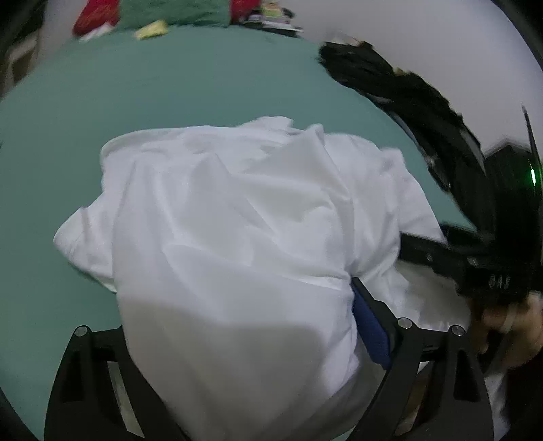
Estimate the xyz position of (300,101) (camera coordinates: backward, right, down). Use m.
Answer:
(-0.293, 0.051, -0.192)

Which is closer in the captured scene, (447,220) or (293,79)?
(447,220)

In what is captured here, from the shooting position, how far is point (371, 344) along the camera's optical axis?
0.241ft

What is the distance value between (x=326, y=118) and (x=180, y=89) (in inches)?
8.58

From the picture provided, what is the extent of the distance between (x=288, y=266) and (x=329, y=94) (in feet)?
1.327

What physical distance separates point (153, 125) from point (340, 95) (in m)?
0.385

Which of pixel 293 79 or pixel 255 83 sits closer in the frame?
pixel 255 83

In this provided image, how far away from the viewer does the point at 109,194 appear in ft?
0.380

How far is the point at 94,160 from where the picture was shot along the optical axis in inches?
5.45

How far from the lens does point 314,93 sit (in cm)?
33.4

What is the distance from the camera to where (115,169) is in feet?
0.424

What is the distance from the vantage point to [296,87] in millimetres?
329

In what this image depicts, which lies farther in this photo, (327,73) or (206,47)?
(327,73)

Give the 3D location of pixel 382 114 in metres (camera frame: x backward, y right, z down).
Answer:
(-0.403, 0.275, -0.260)

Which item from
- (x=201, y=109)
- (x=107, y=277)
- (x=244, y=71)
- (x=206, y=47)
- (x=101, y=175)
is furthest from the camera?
(x=206, y=47)

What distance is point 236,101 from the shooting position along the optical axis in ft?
0.784

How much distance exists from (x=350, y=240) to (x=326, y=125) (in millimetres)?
226

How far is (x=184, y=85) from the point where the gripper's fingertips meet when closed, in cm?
28.1

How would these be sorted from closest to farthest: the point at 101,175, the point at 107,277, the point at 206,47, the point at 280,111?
the point at 107,277, the point at 101,175, the point at 280,111, the point at 206,47

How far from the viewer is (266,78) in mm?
316

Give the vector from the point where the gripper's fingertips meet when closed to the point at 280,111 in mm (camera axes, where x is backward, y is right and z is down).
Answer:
(-124, 16, -184)

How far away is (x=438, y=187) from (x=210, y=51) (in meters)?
0.571

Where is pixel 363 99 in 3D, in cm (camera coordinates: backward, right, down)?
(-41.7, 23.4, -30.3)

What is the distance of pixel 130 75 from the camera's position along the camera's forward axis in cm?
23.0

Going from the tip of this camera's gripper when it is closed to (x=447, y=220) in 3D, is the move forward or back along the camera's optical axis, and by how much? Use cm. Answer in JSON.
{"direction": "forward", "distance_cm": 12.7}

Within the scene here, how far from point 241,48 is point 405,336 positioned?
0.637 meters

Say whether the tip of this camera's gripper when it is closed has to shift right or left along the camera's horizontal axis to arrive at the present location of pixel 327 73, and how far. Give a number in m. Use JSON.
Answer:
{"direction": "right", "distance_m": 0.170}
